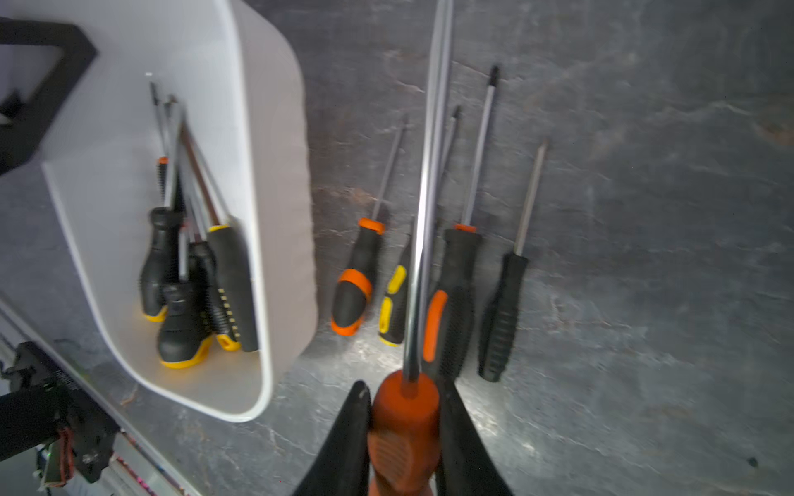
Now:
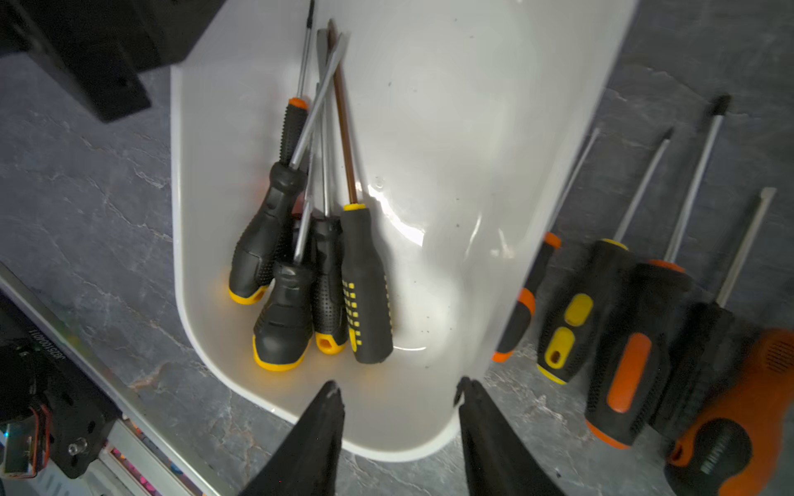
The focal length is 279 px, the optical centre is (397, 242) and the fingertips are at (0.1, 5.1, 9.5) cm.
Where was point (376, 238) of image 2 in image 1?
[244, 249]
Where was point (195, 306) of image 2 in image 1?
[114, 328]
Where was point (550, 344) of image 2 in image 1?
[381, 313]
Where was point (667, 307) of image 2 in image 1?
[456, 263]
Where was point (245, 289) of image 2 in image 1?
[153, 309]
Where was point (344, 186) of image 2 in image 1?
[206, 214]
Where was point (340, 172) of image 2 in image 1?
[201, 204]
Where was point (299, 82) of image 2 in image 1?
[162, 145]
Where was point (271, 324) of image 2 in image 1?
[167, 332]
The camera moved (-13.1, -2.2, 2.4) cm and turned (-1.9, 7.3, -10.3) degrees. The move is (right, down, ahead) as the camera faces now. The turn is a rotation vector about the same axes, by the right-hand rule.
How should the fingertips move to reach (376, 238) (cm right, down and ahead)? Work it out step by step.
Same point in image 1: (244, 249)
Lens distortion: small
Without the rotation = (244, 249) rotated by (1.9, -7.3, 10.3) degrees = (196, 207)
Disparity in x = 196 − 376 = -180 px
Pixels from centre = 196 − 397 = -201 px
Depth = (focal length × move right − pixels from centre × move ahead) / disparity = (279 × (-13.1) − (-201) × 2.4) / (-180) = (-3654.9 − (-482.4)) / (-180) = -3172.5 / (-180) = 17.6 cm
Right of the camera = (x − centre x) × depth / focal length = (376 − 397) × 17.6 / 279 = -1.3 cm
Down from the camera = (y − centre y) × depth / focal length = (238 − 242) × 17.6 / 279 = -0.3 cm
From the fingertips = (right, down, depth) − fingertips = (-1.3, -0.3, 17.6) − (0.1, 5.1, 9.5) = (-1.4, -5.4, 8.1) cm
Would closing now pinch that exact spot? no
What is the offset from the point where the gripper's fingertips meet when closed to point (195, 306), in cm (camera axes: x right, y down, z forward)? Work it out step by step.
Same point in image 1: (114, 328)
Lens distortion: small
Without the rotation = (114, 328) rotated by (1.9, -7.3, 10.3) degrees = (21, 268)
Disparity in x = 21 − 195 = -174 px
Pixels from centre = 21 − 397 = -376 px
Depth = (focal length × move right − pixels from centre × move ahead) / disparity = (279 × (-13.1) − (-376) × 2.4) / (-174) = (-3654.9 − (-902.4)) / (-174) = -2752.5 / (-174) = 15.8 cm
Right of the camera ≈ -11.5 cm
Down from the camera ≈ 3.4 cm
From the fingertips = (right, down, depth) − fingertips = (-11.5, 3.4, 15.8) − (0.1, 5.1, 9.5) = (-11.6, -1.7, 6.3) cm
Would closing now pinch that exact spot? no
